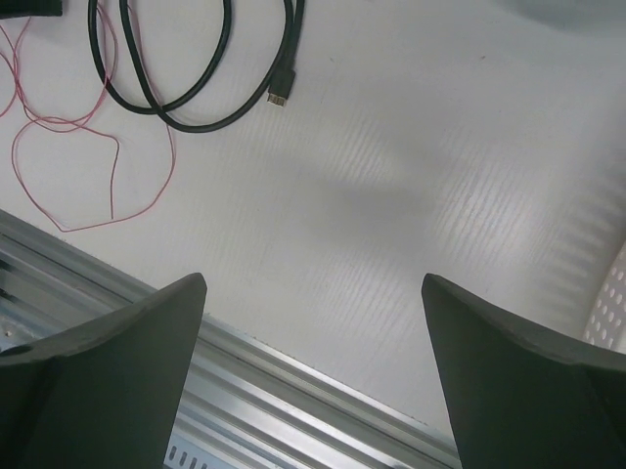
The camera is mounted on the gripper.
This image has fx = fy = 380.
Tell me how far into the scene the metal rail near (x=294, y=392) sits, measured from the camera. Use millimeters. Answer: Looking through the camera, the metal rail near (x=294, y=392) is about 322 mm away.
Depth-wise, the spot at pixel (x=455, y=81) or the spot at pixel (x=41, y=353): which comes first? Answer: Comparing the spot at pixel (x=455, y=81) and the spot at pixel (x=41, y=353), the smaller distance from the camera belongs to the spot at pixel (x=41, y=353).
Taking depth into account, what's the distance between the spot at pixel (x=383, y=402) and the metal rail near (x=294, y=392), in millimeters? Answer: A string stretched from the spot at pixel (x=383, y=402) to the metal rail near (x=294, y=392) would measure 74 mm.
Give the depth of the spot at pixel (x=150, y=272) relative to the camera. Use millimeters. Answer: The camera sees the spot at pixel (x=150, y=272) at a depth of 331 mm.
